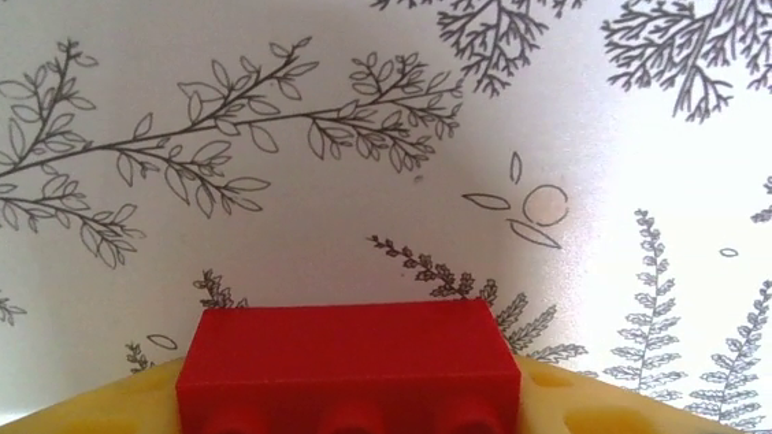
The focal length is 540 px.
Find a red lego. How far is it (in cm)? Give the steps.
Location: (345, 385)
Endpoints: (178, 407), (519, 407)
Apparent size = 519 - 178 = 341 px
Physical size ≈ 4.8 cm
Distance from the camera = focal length × physical size / apparent size = 540 × 4.8 / 341 = 7.6 cm
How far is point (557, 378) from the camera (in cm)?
8.0
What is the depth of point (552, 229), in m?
0.086
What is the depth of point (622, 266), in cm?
8.9
